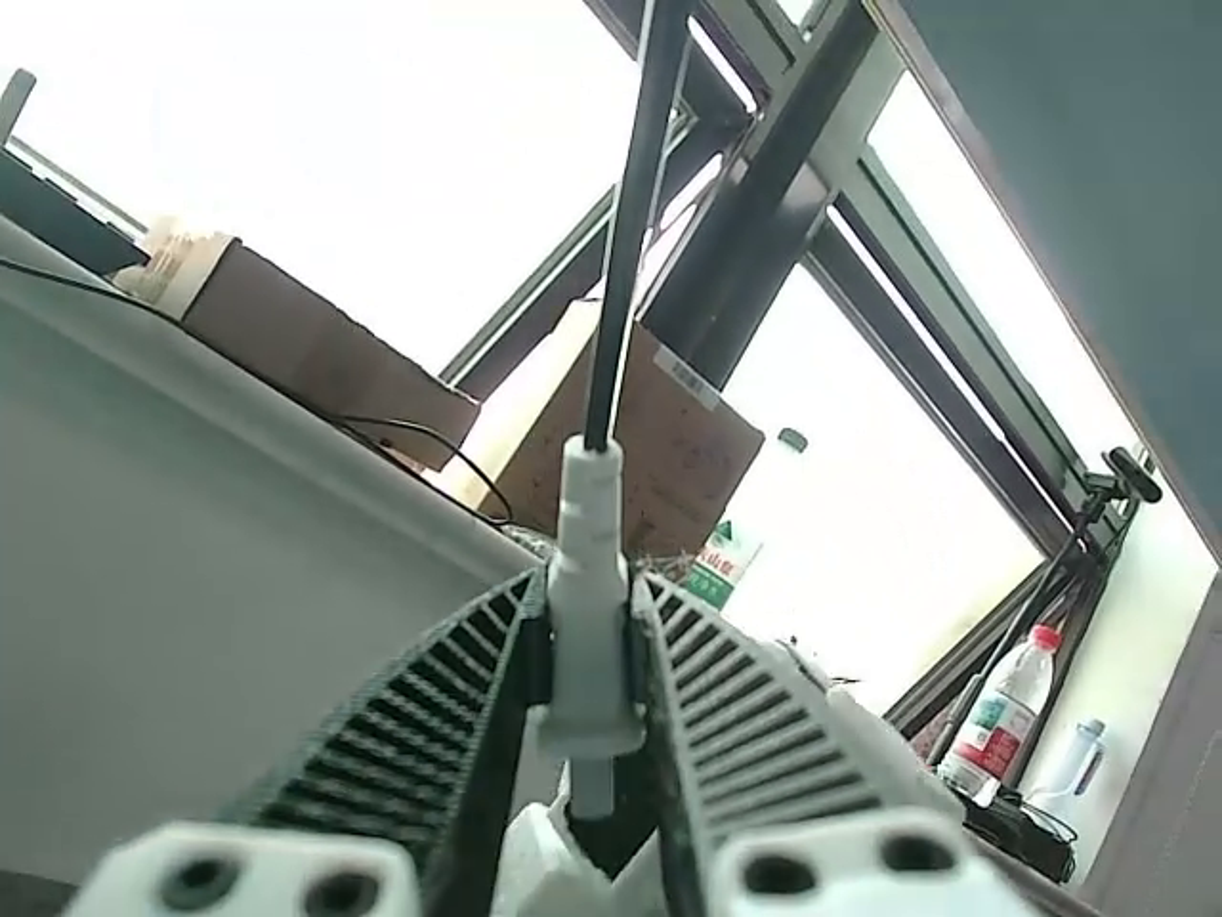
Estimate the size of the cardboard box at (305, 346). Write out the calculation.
Physical span ~ 13.9 cm
Endpoints: (205, 279), (424, 425)
Span in the image = sqrt((424 - 205)**2 + (425 - 279)**2) = 263 px
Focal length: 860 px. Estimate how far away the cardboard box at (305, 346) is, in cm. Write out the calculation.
Depth = focal length * physical span / span in the image = 860 * 13.9 / 263 = 45.5 cm
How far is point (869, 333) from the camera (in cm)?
113.2
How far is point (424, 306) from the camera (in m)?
0.92
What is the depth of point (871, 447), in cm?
121.6
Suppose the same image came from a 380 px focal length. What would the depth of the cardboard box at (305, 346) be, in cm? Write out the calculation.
Depth = focal length * physical span / span in the image = 380 * 13.9 / 263 = 20.1 cm
